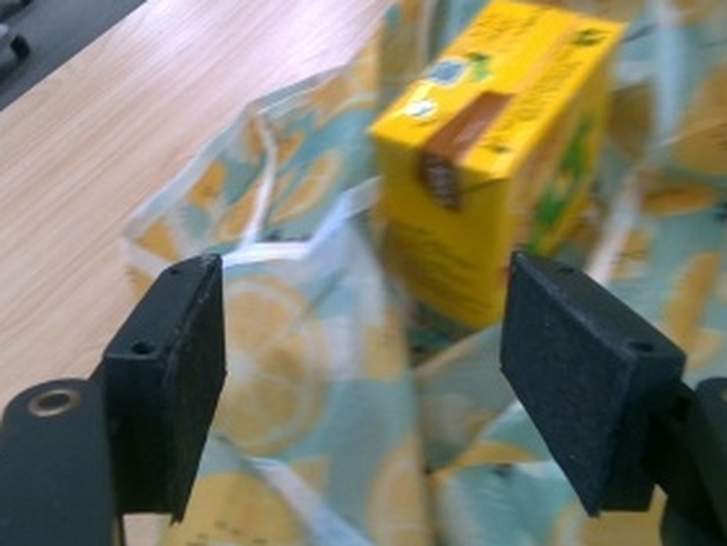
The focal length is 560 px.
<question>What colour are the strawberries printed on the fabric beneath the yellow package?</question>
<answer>The fabric is printed with yellow-orange citrus slices rather than strawberries.</answer>
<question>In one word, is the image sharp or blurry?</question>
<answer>Blurry</answer>
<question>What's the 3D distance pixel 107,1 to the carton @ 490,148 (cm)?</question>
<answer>About 183.9 centimetres.</answer>
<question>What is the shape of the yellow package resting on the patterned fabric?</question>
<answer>The yellow package is a rectangular block with flat sides.</answer>
